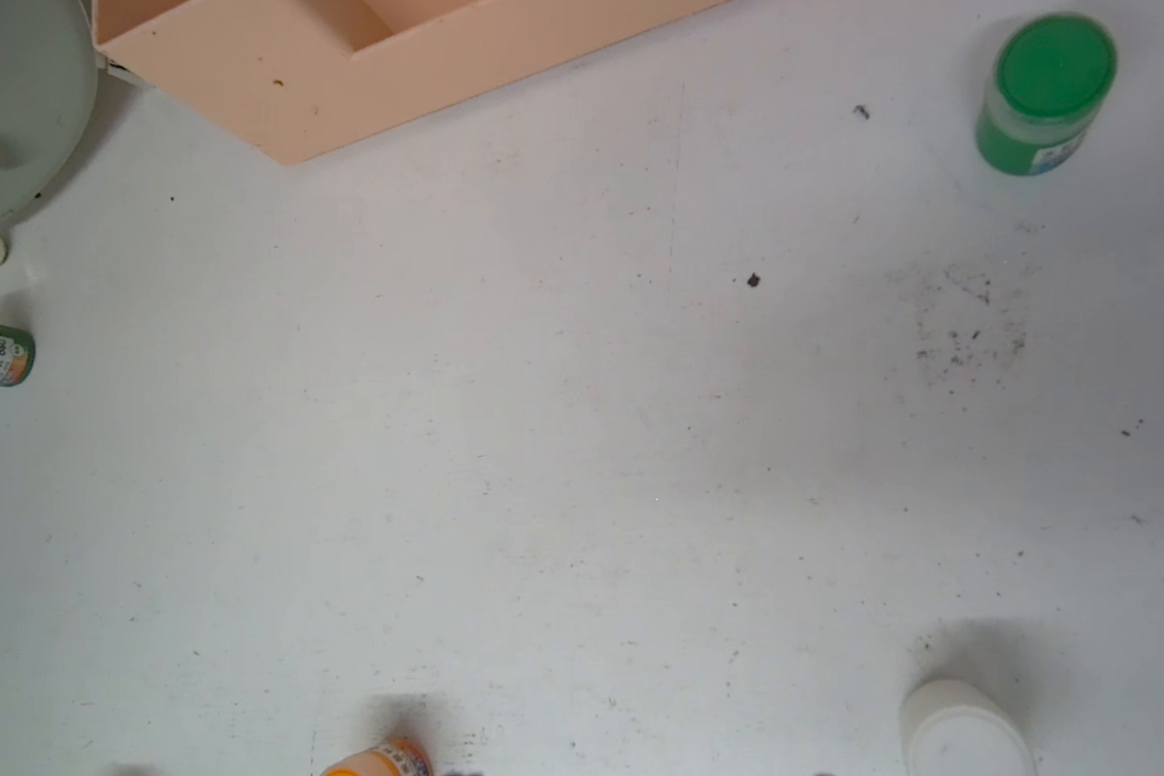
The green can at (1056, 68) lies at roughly 0.196 meters from the camera.
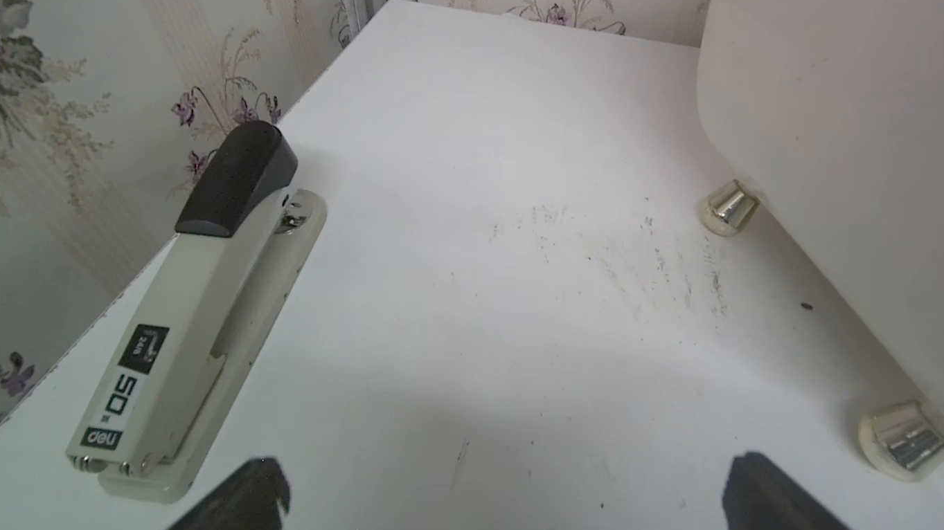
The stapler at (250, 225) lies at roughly 0.209 meters from the camera.
